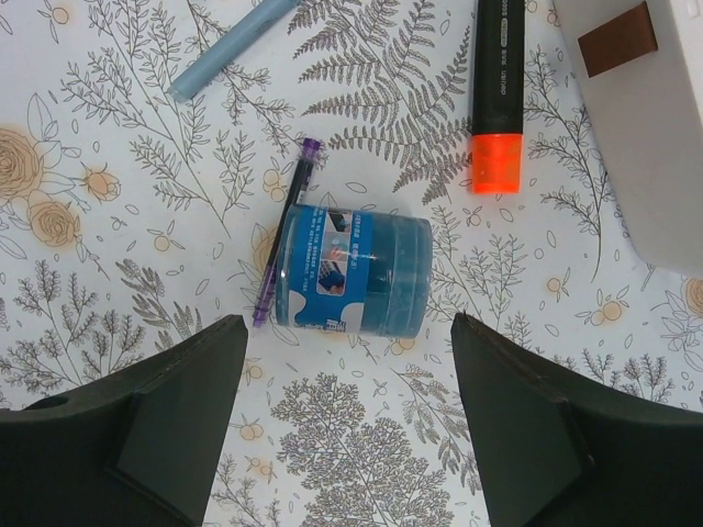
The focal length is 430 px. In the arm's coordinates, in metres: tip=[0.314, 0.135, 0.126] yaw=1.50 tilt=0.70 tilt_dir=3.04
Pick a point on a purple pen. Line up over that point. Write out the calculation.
Purple pen: at (311, 147)
Going straight down, the gripper lands at: (346, 291)
Offset right in the image ≈ -0.019 m
Offset up in the image ≈ 0.070 m
Image right, in the arm's axes = (cos(yaw), sin(yaw)) = (cos(1.50), sin(1.50)) = (0.071, 0.997)
Image up, in the arm's axes = (-sin(yaw), cos(yaw)) = (-0.997, 0.071)
Move = offset right × image right + offset up × image up = -0.019 × (0.071, 0.997) + 0.070 × (-0.997, 0.071) = (-0.071, -0.014) m
New position = tip + move = (0.314, 0.135) + (-0.071, -0.014) = (0.243, 0.121) m
Length of the move = √((-0.071)² + (-0.014)²) = 0.072 m
Lined up already (within 0.02 m)? 0.072 ≥ 0.02, so no
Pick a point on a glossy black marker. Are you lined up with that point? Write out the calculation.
Glossy black marker: at (499, 63)
Going straight down, the gripper lands at: (346, 291)
Offset right in the image ≈ 0.081 m
Offset up in the image ≈ 0.112 m
Image right, in the arm's axes = (cos(yaw), sin(yaw)) = (cos(1.50), sin(1.50)) = (0.071, 0.997)
Image up, in the arm's axes = (-sin(yaw), cos(yaw)) = (-0.997, 0.071)
Move = offset right × image right + offset up × image up = 0.081 × (0.071, 0.997) + 0.112 × (-0.997, 0.071) = (-0.106, 0.089) m
New position = tip + move = (0.314, 0.135) + (-0.106, 0.089) = (0.208, 0.224) m
Length of the move = √((-0.106)² + 0.089²) = 0.138 m
Lined up (within 0.02 m)? 0.138 ≥ 0.02, so no
